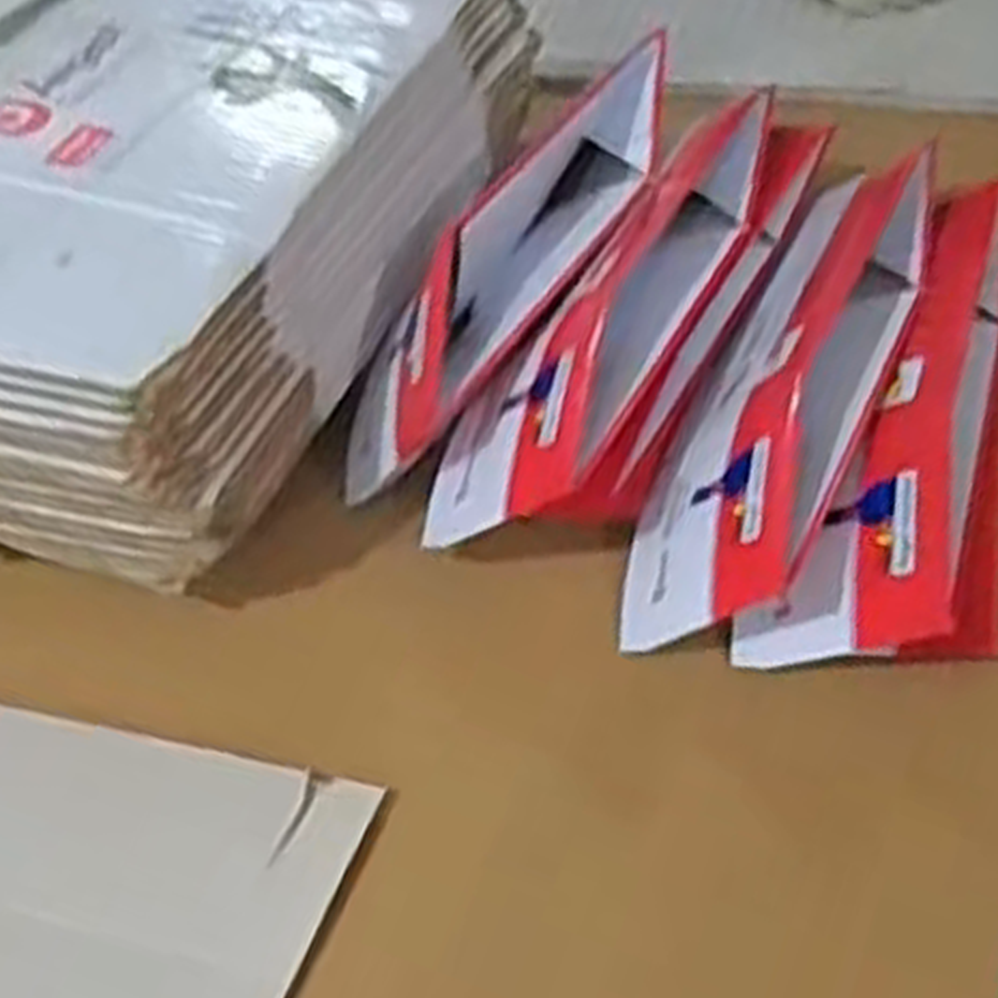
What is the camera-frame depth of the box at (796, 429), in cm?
73.7
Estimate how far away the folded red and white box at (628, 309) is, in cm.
78.3
